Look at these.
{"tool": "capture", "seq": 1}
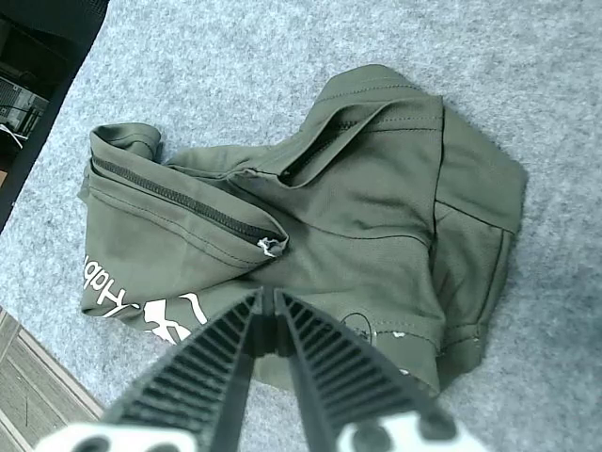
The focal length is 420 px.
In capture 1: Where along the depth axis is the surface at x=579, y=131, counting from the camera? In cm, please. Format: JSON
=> {"result_cm": 21.2}
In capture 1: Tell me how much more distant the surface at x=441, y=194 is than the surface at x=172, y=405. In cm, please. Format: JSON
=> {"result_cm": 13.5}
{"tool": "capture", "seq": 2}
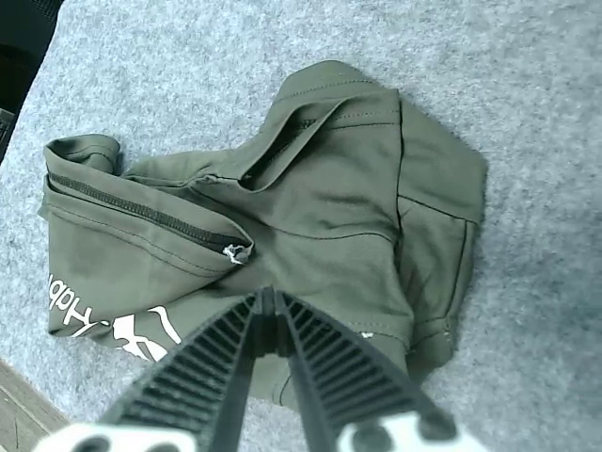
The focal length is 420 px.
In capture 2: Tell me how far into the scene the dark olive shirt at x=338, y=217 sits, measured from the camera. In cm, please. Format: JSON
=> {"result_cm": 23.3}
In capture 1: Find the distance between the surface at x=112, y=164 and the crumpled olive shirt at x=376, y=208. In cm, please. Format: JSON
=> {"result_cm": 17.1}
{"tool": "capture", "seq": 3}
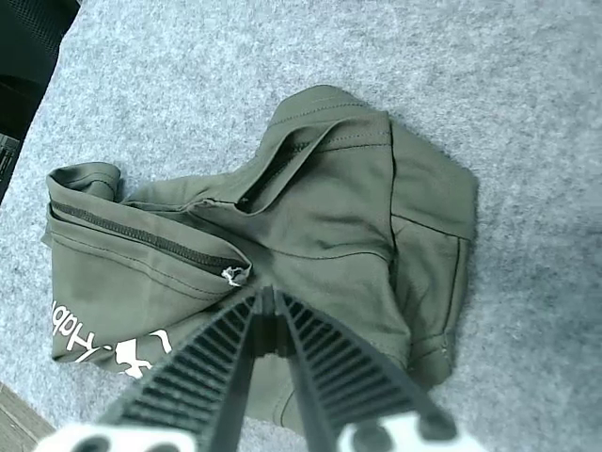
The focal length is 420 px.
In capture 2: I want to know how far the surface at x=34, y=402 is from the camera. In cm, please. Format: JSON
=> {"result_cm": 118.3}
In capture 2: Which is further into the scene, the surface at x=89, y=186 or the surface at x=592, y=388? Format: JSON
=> {"result": "surface at x=89, y=186"}
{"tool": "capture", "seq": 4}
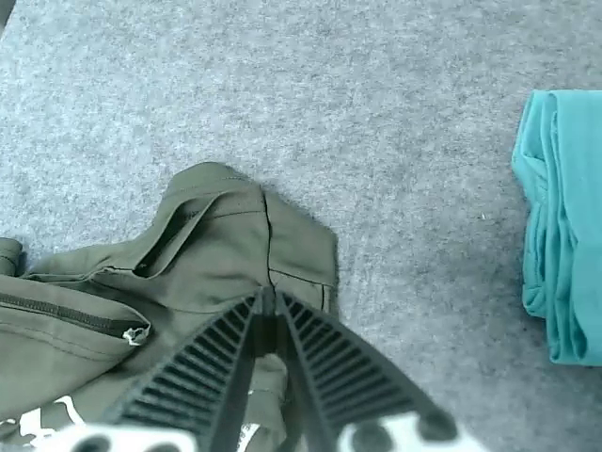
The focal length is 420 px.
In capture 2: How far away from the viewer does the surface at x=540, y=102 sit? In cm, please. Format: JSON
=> {"result_cm": 21.1}
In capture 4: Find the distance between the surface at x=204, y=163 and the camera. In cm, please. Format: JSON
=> {"result_cm": 29.9}
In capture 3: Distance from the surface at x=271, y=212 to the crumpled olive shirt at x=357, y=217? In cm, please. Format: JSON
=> {"result_cm": 5.3}
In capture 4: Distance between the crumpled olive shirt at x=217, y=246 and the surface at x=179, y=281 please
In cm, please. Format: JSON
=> {"result_cm": 3.5}
